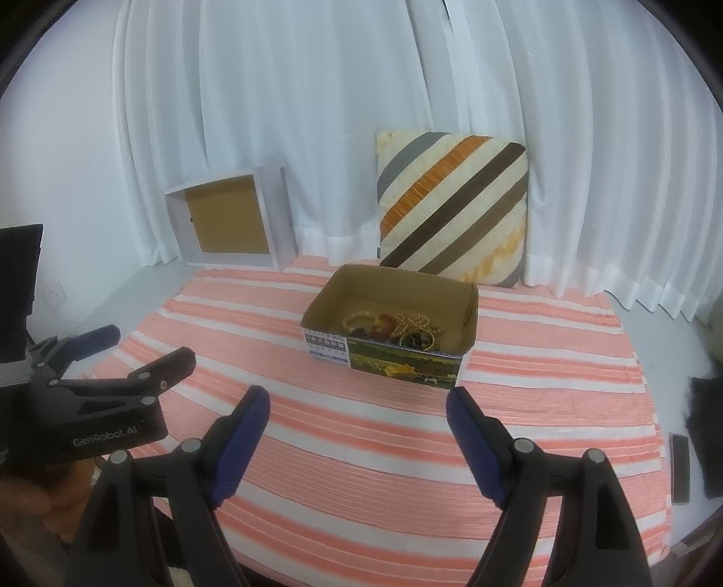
[request] Is point (382, 287) further away from the camera than point (176, 392)?
[reply] Yes.
[request] Checking: how far is point (166, 124) from my camera right now, in centimeters? Reply in plain English.
[reply] Point (166, 124) sits about 63.5 cm away.
[request] Depth to point (507, 330), please. Use centimeters. Reply in plain English.
[reply] Somewhere near 51.1 cm.
[request] I want to know how far point (411, 335) is from the camera. Use centimeters. Reply in plain English.
[reply] Depth: 51.0 cm.
